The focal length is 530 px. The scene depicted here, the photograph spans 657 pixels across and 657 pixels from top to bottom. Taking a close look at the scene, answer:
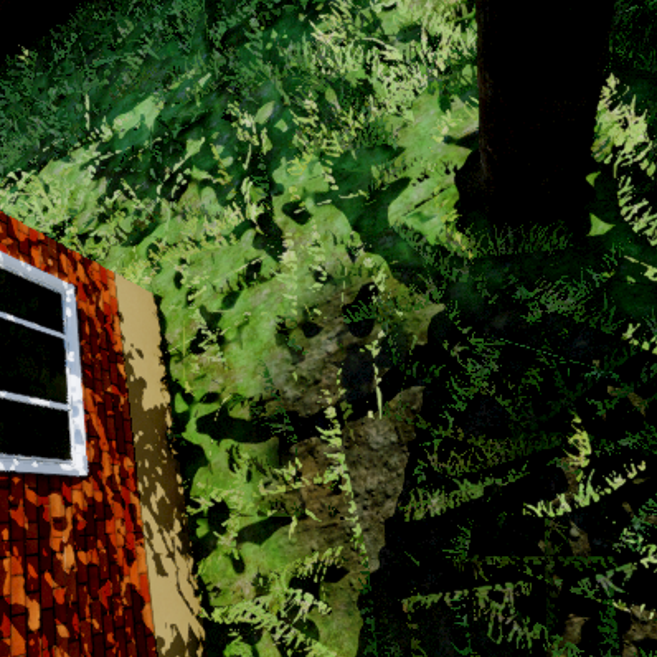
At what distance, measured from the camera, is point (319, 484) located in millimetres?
5389

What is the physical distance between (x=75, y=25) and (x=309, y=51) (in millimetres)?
5629

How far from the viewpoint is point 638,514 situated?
4.47 m

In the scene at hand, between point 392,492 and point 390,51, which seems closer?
point 392,492

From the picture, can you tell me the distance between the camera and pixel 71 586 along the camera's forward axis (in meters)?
4.04

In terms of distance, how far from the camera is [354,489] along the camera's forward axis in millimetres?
5257

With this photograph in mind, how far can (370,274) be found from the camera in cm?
582

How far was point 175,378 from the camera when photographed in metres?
6.34

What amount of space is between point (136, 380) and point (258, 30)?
17.6ft

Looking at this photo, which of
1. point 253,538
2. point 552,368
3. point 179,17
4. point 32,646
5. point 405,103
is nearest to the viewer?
point 32,646

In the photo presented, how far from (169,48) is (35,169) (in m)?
3.10

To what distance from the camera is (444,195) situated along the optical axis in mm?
5832

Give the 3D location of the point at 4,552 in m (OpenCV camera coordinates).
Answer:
(-2.34, 1.60, 3.60)

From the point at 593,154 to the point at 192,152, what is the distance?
5.00 m

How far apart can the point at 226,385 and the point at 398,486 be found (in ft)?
7.33

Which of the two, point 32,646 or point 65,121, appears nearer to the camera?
point 32,646

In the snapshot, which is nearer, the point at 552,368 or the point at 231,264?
the point at 552,368

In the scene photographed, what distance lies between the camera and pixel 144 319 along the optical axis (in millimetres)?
6421

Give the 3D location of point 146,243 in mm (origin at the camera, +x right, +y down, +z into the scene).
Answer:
(-2599, -1213, 7196)

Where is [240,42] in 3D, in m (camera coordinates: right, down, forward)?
(-1.34, -4.28, 7.66)

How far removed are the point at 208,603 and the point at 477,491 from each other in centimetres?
297

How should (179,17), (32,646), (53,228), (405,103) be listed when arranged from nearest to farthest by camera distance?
(32,646) < (405,103) < (53,228) < (179,17)

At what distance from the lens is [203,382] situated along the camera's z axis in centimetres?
621
